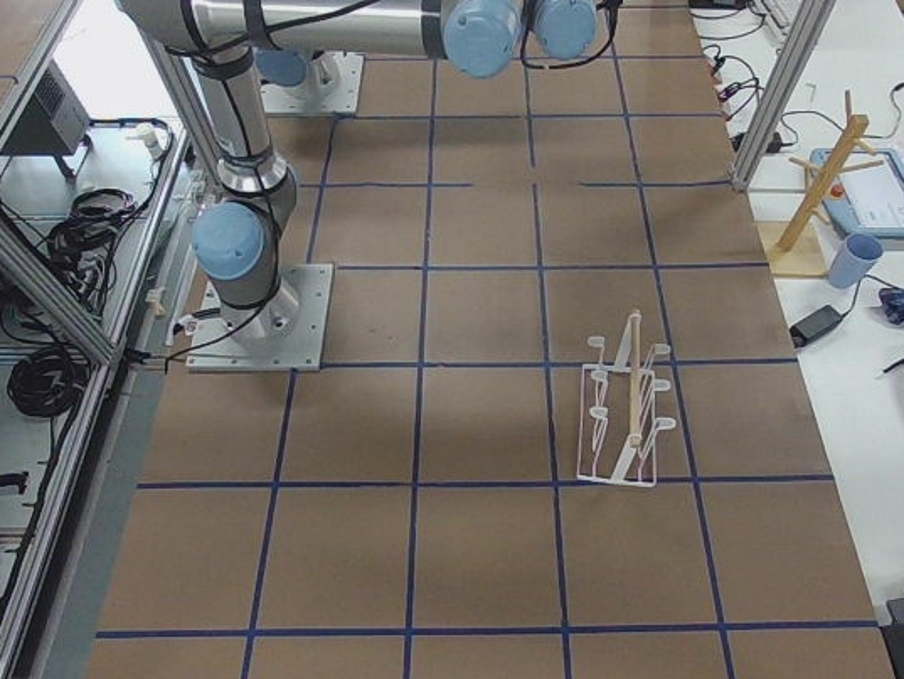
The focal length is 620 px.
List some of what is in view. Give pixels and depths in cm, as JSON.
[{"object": "blue plaid pencil case", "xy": [901, 305], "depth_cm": 130.2}, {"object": "black power adapter", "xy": [827, 317], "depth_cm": 130.1}, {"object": "black coiled cable bundle", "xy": [42, 383], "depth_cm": 198.8}, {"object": "white wire cup rack", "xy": [615, 430], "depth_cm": 110.5}, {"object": "wooden mug tree stand", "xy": [798, 243], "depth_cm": 139.7}]
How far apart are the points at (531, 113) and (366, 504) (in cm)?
106.4
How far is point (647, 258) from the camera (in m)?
1.308
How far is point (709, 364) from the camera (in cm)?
117.8
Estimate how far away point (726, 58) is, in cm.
175.6
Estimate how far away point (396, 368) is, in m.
1.178
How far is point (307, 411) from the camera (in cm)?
113.4
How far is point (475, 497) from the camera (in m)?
1.051
